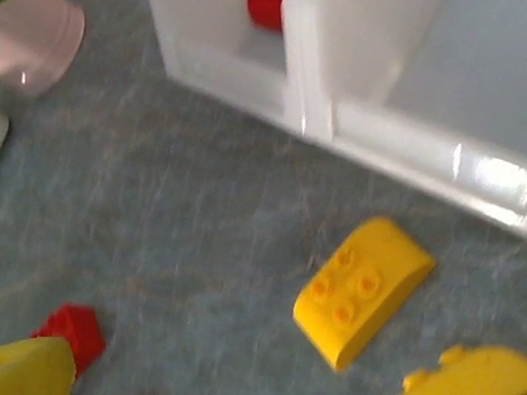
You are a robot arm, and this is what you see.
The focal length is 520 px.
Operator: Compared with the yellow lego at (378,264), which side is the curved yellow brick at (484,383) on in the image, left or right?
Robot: right
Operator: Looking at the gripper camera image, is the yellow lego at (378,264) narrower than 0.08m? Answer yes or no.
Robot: yes
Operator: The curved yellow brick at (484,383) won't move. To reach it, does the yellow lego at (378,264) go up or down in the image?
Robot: down
